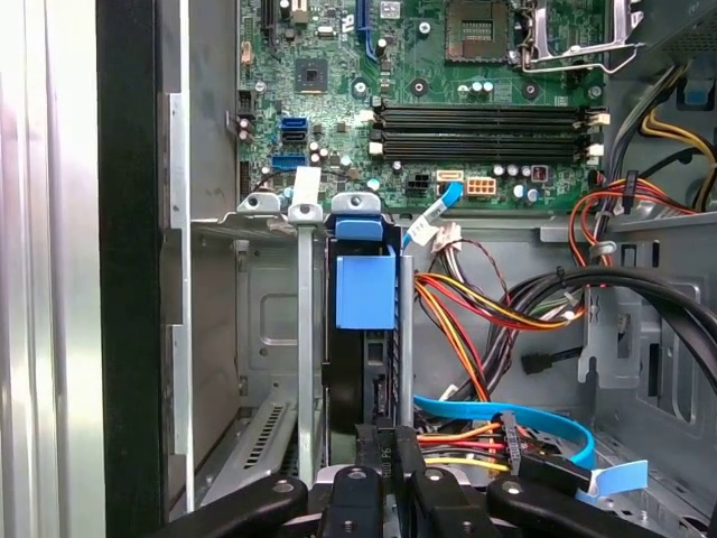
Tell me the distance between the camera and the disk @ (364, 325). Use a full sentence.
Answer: Judging by eye, the disk @ (364, 325) is 6.2 inches from the camera.
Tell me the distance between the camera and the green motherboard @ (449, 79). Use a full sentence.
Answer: Judging by eye, the green motherboard @ (449, 79) is 11.6 inches from the camera.
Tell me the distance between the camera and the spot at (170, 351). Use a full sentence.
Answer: Judging by eye, the spot at (170, 351) is 5.8 inches from the camera.
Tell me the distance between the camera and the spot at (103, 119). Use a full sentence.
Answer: Judging by eye, the spot at (103, 119) is 5.4 inches from the camera.
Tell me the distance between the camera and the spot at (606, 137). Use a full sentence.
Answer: Judging by eye, the spot at (606, 137) is 11.9 inches from the camera.
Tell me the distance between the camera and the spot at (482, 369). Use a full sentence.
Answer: Judging by eye, the spot at (482, 369) is 9.5 inches from the camera.
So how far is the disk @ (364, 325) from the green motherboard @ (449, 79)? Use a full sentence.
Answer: The real-world distance between the disk @ (364, 325) and the green motherboard @ (449, 79) is approximately 8.3 inches.
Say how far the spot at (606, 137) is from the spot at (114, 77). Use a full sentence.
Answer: The spot at (114, 77) lies at a distance from the spot at (606, 137) of about 11.8 inches.
